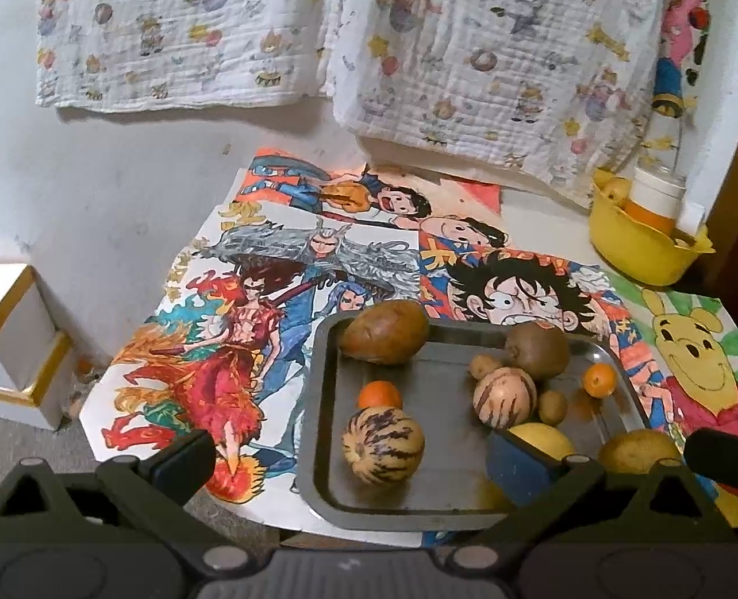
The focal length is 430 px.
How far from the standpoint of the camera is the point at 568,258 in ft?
1.807

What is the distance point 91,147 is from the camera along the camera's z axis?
1.969 feet

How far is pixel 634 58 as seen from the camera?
1.444ft

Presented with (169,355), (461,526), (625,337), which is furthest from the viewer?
(625,337)

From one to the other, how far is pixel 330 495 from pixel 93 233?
2.443 ft

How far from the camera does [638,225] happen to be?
461 millimetres

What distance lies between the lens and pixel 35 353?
2.620 ft

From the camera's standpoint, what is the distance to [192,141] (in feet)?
1.982

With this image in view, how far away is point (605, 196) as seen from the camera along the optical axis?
500 millimetres

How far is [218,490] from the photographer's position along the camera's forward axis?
0.247m

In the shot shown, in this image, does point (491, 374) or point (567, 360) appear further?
point (567, 360)

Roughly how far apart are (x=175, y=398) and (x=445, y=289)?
0.950 feet

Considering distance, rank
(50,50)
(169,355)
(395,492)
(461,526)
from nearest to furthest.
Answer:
1. (461,526)
2. (395,492)
3. (169,355)
4. (50,50)

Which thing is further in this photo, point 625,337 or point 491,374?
point 625,337

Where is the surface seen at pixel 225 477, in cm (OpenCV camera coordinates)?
(-9.6, 11.8, 25.6)

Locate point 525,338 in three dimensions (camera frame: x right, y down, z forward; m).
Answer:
(0.134, 0.032, 0.348)

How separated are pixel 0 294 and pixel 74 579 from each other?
0.998 meters

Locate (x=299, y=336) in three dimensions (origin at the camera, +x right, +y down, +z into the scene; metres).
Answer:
(-0.061, 0.032, 0.371)

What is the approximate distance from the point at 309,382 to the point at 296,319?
82 mm

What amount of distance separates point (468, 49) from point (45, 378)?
1100 mm

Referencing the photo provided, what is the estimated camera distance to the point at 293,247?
1.516 feet

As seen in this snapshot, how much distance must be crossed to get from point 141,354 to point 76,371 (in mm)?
851
